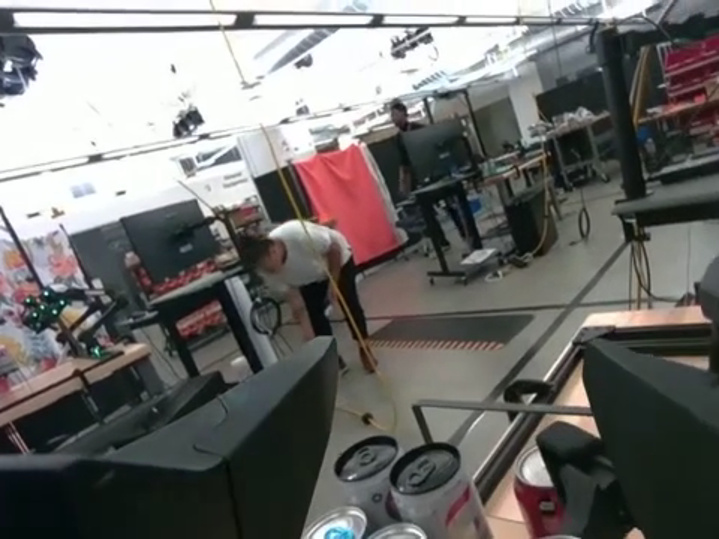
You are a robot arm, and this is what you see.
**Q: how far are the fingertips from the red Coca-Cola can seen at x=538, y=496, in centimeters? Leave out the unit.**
27.0

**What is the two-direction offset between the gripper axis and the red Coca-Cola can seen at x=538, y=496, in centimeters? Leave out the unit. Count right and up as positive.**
[7.2, -20.2]

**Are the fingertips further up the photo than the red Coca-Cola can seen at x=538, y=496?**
yes

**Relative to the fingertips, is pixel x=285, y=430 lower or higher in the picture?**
lower

